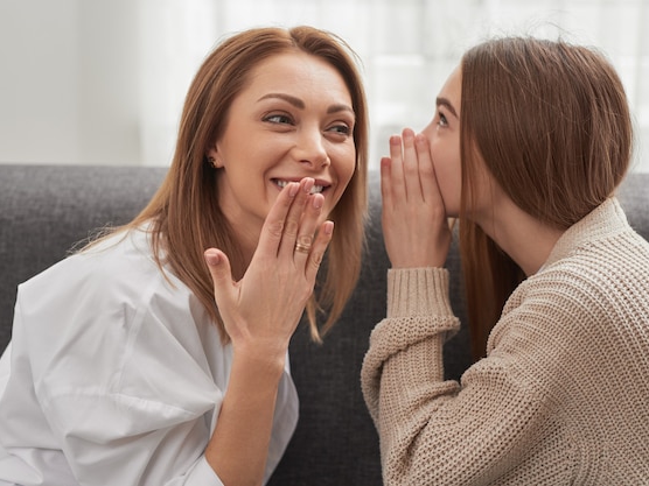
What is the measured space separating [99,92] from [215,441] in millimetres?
1307

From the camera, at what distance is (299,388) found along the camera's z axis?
5.60 feet

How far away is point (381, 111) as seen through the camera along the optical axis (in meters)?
2.31

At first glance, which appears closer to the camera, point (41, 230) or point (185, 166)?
point (185, 166)

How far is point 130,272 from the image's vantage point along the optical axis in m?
1.29

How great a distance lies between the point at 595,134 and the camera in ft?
4.55

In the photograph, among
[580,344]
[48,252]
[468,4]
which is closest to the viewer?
[580,344]

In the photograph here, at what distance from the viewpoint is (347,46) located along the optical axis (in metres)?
1.44

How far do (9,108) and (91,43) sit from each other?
26 centimetres

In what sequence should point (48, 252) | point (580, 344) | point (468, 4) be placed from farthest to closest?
point (468, 4), point (48, 252), point (580, 344)

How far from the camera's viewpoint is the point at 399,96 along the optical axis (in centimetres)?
231

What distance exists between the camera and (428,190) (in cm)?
152

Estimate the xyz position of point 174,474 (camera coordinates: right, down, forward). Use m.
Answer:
(-0.20, 0.32, 1.25)

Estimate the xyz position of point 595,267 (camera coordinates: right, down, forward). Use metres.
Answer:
(0.38, 0.03, 1.29)

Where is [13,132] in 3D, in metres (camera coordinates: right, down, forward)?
(-0.78, -0.28, 2.29)

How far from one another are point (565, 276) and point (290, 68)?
1.68 ft

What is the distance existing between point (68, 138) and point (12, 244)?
2.31 ft

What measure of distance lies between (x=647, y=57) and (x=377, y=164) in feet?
2.40

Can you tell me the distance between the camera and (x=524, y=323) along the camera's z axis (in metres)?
1.29

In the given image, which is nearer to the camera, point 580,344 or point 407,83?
point 580,344

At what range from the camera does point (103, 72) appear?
2303 millimetres

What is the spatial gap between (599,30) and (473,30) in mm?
328

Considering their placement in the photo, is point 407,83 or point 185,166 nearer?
point 185,166
